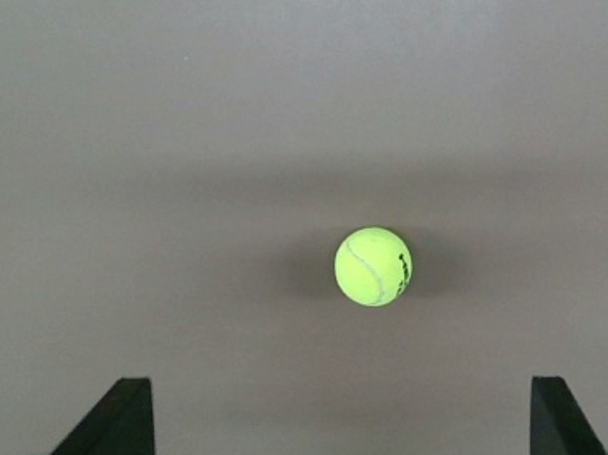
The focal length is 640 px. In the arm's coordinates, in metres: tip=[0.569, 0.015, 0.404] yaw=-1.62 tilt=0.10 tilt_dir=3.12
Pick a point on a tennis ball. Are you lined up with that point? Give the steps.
Tennis ball: at (373, 263)
Spot straight below the gripper: (371, 132)
Offset right in the image ~ 0.001 m
Offset up in the image ~ -0.097 m
Image right, in the arm's axes = (cos(yaw), sin(yaw)) = (cos(-1.62), sin(-1.62)) = (-0.049, -0.999)
Image up, in the arm's axes = (-sin(yaw), cos(yaw)) = (0.999, -0.049)
Move = offset right * image right + offset up * image up = 0.001 * (-0.049, -0.999) + (-0.097) * (0.999, -0.049) = (-0.097, 0.004) m
Goal = tip + move = (0.569, 0.015) + (-0.097, 0.004) = (0.472, 0.019) m
Distance to move = sqrt((-0.097)**2 + 0.004**2) = 0.097 m
Lined up (within 0.02 m)? 0.097 >= 0.02, so no
